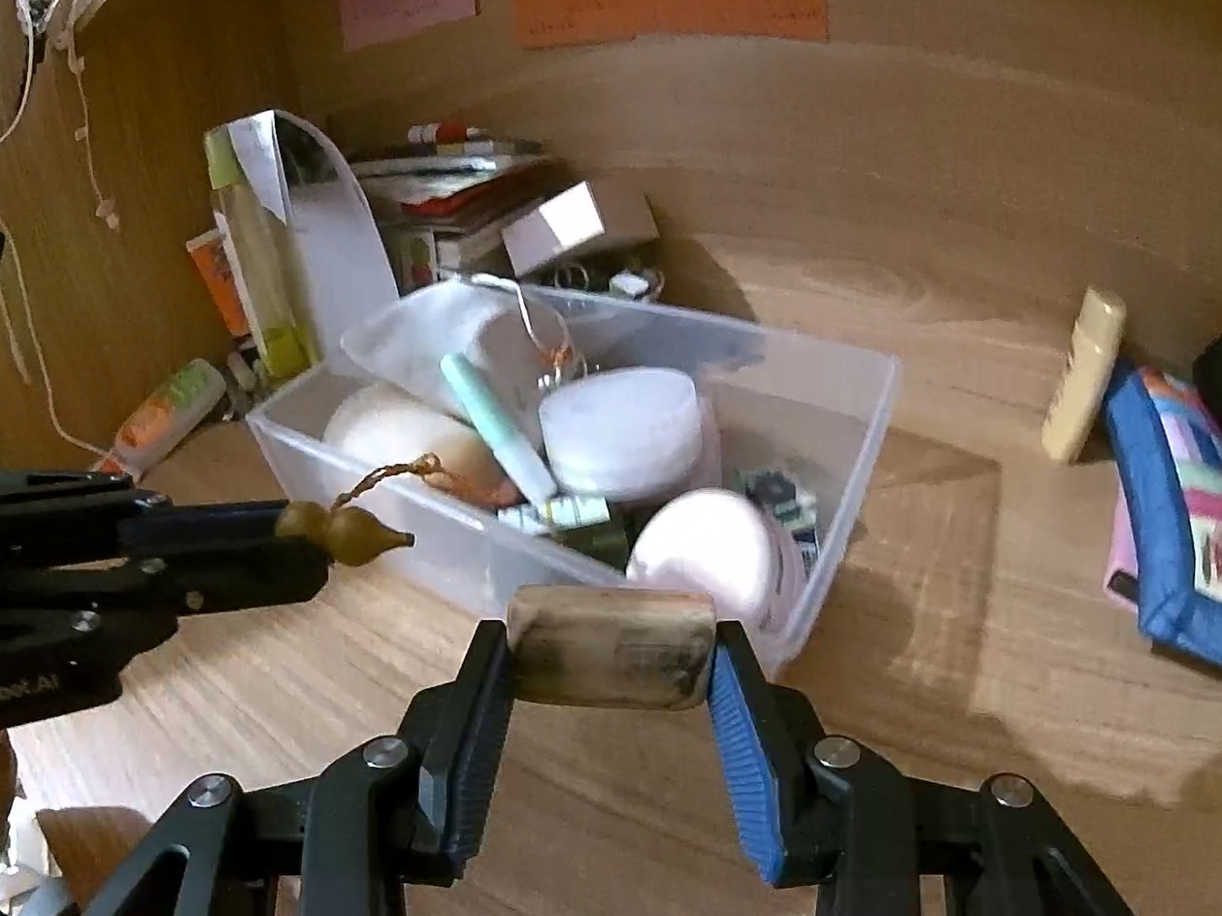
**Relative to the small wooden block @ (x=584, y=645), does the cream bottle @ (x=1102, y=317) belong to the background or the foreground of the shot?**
the background

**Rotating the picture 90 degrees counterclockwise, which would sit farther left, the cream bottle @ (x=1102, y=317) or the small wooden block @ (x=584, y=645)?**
the cream bottle

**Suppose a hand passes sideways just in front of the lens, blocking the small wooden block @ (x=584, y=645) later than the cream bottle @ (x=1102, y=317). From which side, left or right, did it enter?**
right

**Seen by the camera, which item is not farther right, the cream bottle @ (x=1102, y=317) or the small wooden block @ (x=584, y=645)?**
the small wooden block

